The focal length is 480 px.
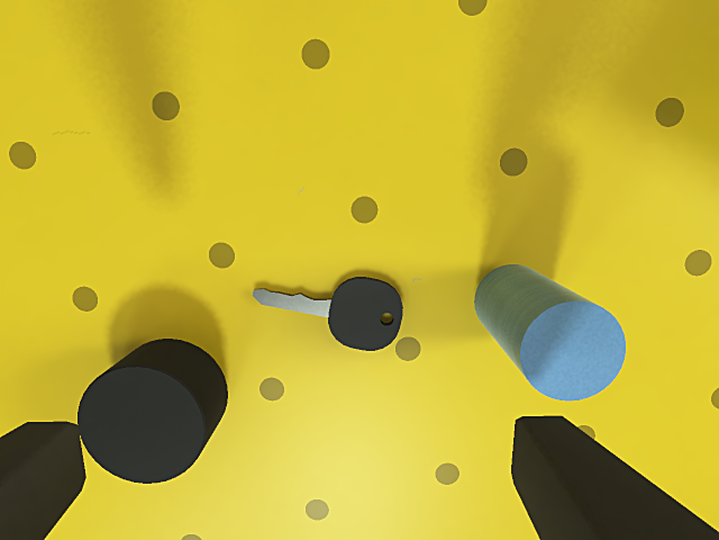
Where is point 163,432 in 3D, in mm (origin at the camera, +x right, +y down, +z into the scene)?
(-54, 45, 131)

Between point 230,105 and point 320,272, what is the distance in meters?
0.055

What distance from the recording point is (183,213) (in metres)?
0.141

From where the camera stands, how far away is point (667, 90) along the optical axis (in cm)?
13.3

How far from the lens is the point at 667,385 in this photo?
0.150 meters

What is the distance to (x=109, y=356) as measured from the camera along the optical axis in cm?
15.0

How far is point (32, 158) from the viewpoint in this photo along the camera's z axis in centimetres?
13.9

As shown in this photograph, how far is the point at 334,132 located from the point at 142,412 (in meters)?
0.094

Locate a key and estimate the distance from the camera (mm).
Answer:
(348, 311), 143 mm

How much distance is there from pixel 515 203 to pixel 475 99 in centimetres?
3.2

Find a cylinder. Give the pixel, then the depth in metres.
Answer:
(551, 332), 0.101 metres

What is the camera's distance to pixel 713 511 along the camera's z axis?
0.517 feet

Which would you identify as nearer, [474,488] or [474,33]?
[474,33]

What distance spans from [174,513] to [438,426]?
0.094 m

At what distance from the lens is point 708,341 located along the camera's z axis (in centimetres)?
14.7

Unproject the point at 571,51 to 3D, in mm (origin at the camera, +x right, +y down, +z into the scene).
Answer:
(59, -60, 132)

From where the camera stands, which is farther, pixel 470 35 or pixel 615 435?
pixel 615 435

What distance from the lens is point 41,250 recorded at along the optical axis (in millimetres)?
144
